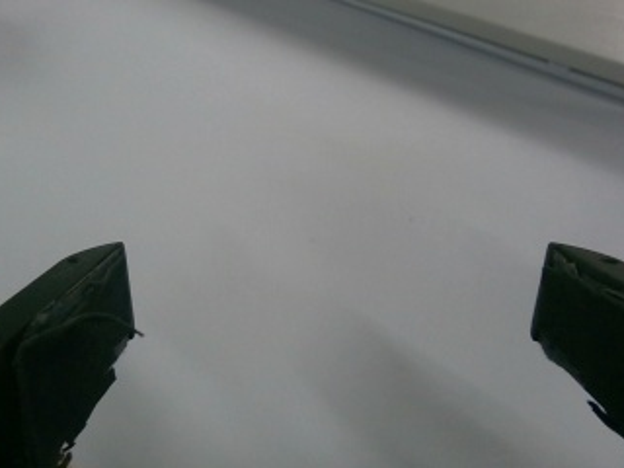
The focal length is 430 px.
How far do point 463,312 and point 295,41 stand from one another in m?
0.17

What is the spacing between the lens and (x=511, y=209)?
17.0cm

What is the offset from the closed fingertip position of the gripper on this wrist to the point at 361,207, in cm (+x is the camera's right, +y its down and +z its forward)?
(1.6, -1.7, 6.4)

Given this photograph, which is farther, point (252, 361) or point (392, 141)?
point (392, 141)

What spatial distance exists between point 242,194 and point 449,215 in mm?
87

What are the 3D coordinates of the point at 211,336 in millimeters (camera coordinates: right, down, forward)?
(-37, 37, 154)

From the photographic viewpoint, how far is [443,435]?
0.13m

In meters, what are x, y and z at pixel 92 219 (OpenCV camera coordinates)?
(-0.099, -0.007, 0.187)

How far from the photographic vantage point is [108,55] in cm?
25.0

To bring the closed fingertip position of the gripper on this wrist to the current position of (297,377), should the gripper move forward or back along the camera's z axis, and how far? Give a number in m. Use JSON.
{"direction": "forward", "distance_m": 0.031}

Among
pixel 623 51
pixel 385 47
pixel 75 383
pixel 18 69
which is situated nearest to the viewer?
pixel 75 383

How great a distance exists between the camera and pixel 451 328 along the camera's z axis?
14.8 centimetres

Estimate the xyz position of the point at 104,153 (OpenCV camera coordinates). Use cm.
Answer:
(-10.4, -4.1, 20.8)

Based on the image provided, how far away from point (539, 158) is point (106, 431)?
197 mm

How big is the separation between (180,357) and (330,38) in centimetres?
18.7

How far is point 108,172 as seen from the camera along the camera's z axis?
201 mm

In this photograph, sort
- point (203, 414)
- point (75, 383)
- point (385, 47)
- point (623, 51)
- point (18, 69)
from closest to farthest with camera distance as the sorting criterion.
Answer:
point (75, 383)
point (203, 414)
point (623, 51)
point (385, 47)
point (18, 69)

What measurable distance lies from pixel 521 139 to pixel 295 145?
10.0 cm

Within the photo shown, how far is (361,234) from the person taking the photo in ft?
0.56

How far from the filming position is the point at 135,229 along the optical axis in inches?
7.16

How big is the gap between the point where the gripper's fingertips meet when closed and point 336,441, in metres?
0.06

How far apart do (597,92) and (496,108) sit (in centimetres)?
4.5

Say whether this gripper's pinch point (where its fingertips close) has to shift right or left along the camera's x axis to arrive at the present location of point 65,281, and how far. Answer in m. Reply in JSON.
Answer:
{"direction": "left", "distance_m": 0.046}

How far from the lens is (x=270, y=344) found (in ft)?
0.49

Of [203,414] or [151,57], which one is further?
[151,57]

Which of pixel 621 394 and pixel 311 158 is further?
pixel 311 158

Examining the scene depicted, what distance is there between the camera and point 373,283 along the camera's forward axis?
0.16 m
